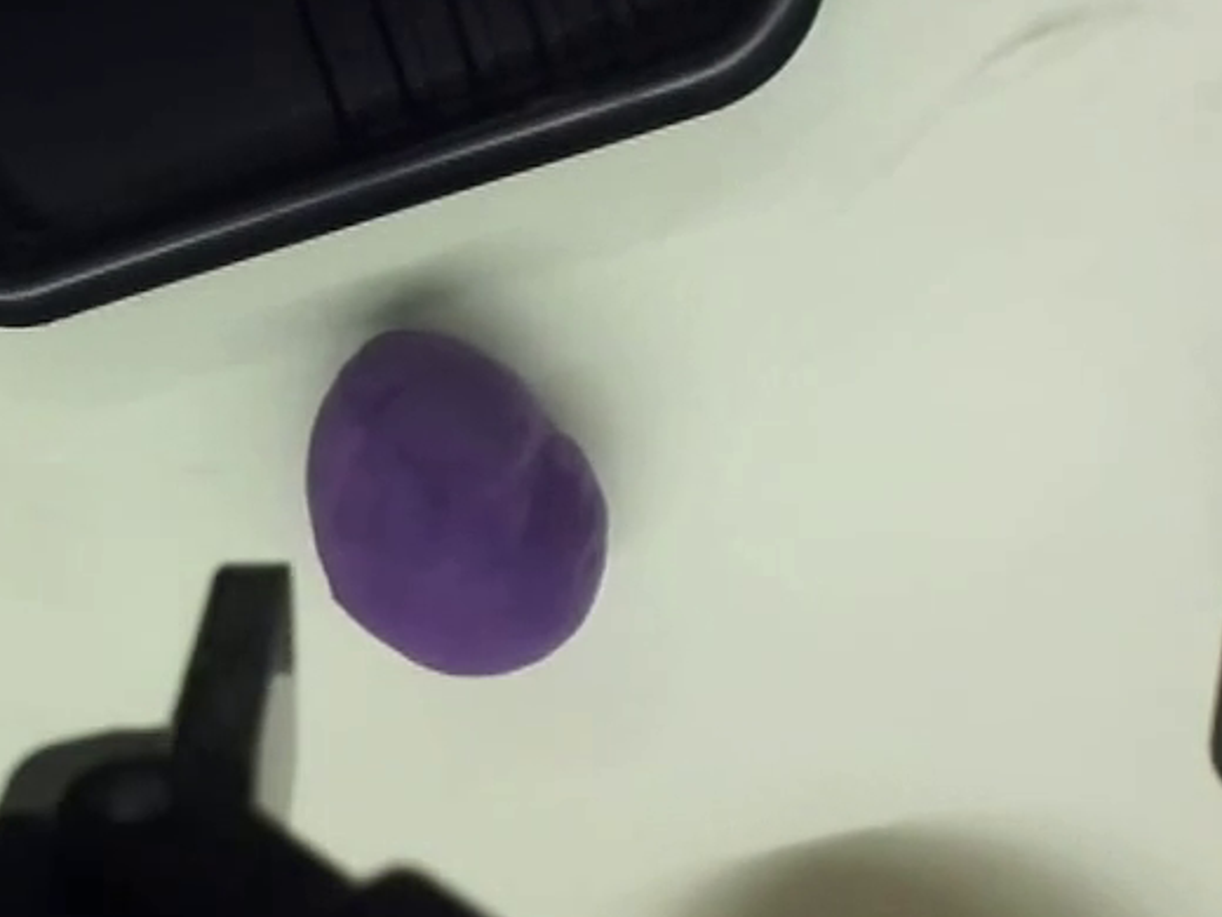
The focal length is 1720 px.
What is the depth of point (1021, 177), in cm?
40.3
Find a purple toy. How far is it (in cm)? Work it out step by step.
Pixel: (452, 480)
Endpoints: (330, 391), (573, 634)
Apparent span = √((573 − 330)² + (634 − 391)²) = 344 px
Actual span ≈ 8.1 cm
Distance from the camera = focal length × actual span / apparent span = 1720 × 8.1 / 344 = 40.5 cm
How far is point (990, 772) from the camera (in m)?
0.450
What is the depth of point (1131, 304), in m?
0.408
